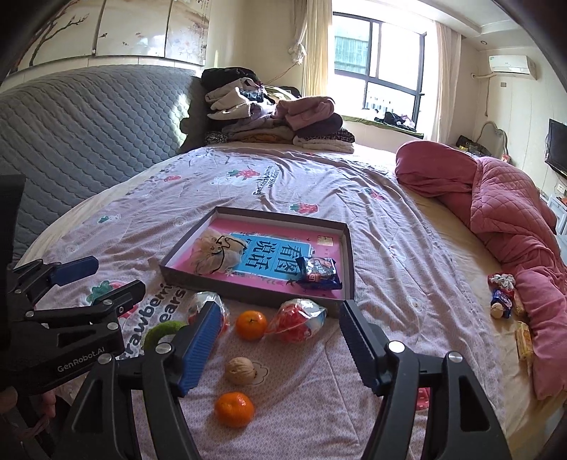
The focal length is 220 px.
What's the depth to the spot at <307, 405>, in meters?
I'd say 0.188 meters.
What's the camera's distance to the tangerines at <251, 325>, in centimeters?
24.2 centimeters from the camera.
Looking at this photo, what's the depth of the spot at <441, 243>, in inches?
The spot at <441, 243> sits about 18.1 inches away.
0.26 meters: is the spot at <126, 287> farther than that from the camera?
no
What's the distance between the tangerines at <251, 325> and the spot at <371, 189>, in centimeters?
About 61.1 centimeters.
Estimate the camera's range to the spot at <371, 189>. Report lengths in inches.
I'd estimate 26.2 inches.
